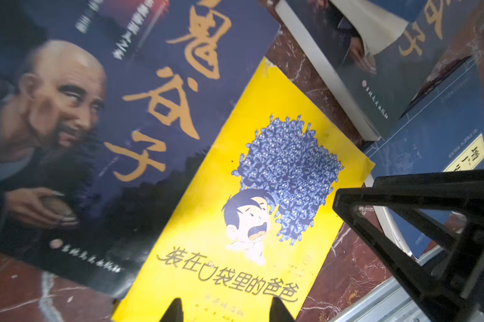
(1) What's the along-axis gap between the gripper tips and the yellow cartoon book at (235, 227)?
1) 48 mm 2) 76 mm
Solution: 2)
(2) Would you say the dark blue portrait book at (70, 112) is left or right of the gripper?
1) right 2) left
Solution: 2)
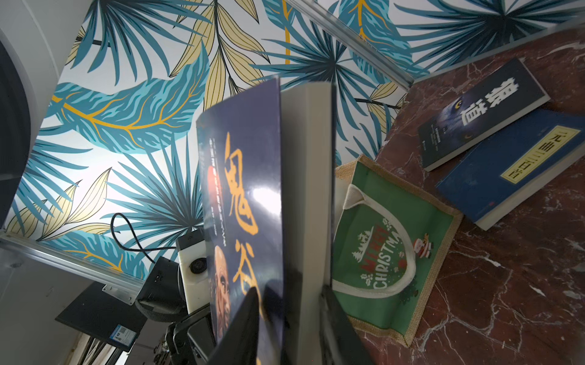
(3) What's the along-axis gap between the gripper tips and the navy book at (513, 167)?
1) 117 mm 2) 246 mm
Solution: 2)
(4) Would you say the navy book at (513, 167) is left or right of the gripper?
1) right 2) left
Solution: 1)
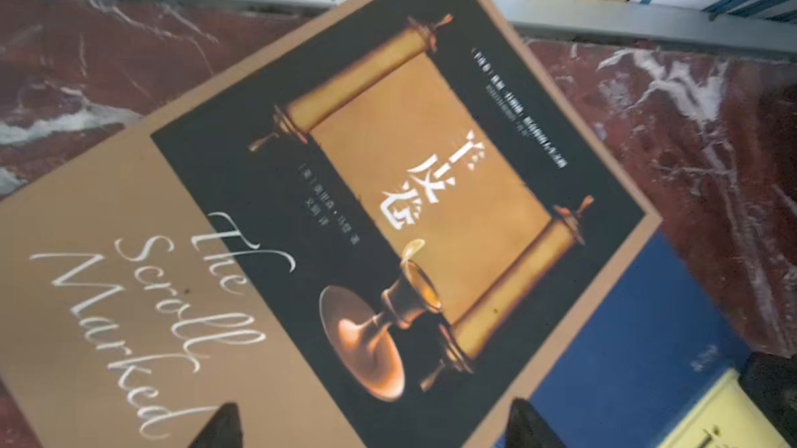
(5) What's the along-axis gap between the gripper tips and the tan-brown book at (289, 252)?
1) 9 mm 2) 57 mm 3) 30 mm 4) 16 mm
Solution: 2)
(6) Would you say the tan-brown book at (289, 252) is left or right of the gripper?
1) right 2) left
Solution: 2)
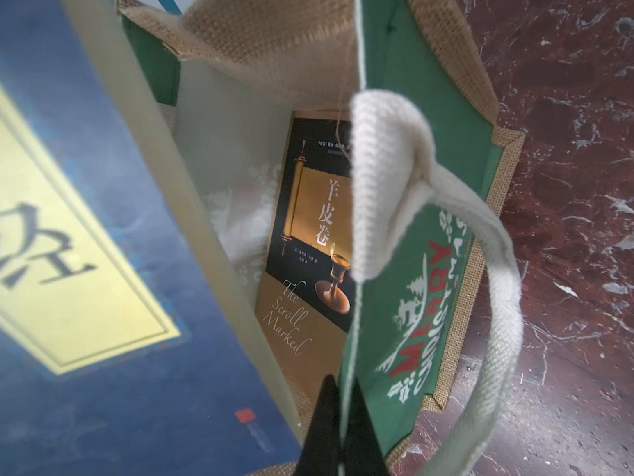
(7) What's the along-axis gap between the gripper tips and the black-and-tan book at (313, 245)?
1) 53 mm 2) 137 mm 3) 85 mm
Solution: 2)
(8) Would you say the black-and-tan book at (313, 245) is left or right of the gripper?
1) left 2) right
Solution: 1)
